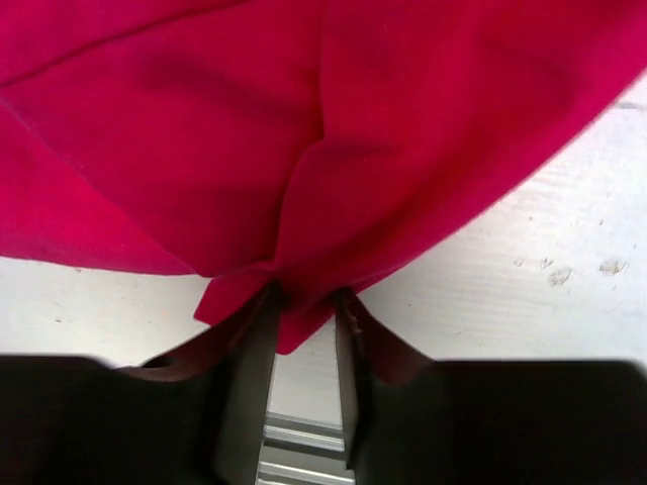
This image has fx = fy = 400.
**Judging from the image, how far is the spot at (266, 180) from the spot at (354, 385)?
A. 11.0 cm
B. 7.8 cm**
B. 7.8 cm

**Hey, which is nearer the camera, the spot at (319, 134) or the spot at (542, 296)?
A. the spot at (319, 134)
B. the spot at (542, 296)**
A. the spot at (319, 134)

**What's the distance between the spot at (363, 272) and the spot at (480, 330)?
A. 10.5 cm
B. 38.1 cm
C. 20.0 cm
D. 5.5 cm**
D. 5.5 cm

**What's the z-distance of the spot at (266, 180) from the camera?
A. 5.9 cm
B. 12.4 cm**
B. 12.4 cm

